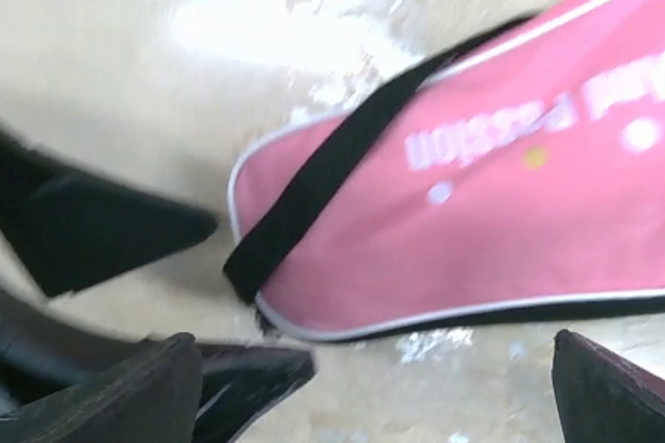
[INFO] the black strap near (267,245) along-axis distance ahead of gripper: 9.3 centimetres.
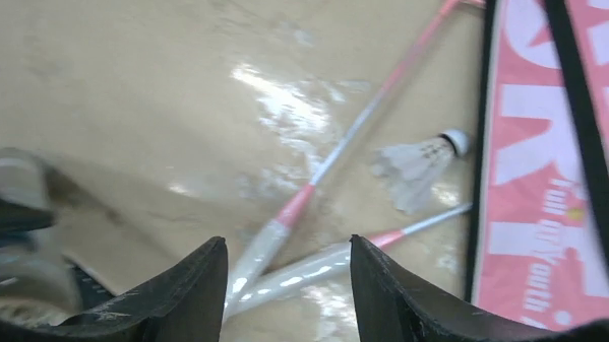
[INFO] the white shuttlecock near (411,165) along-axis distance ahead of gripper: 14.9 centimetres.
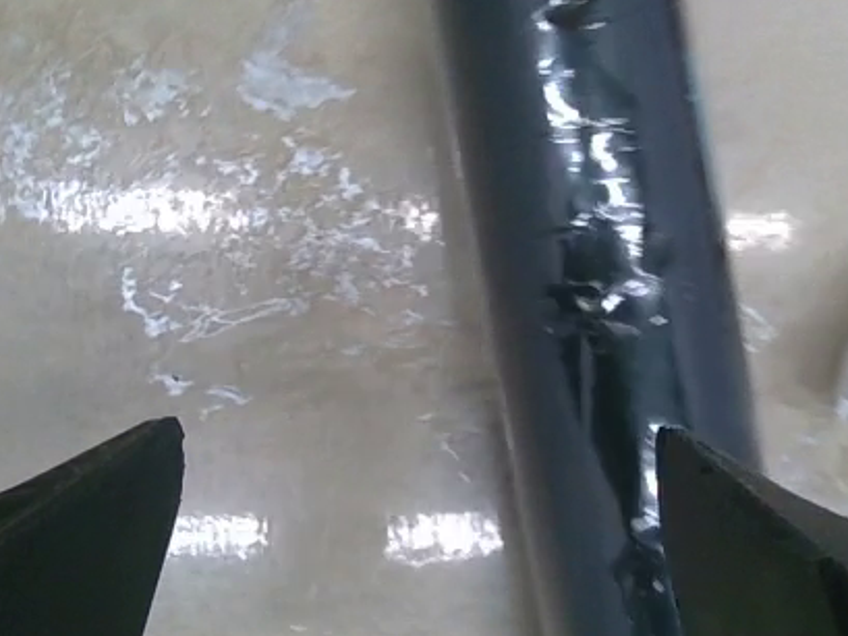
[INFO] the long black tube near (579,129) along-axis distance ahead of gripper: 7.9 centimetres.
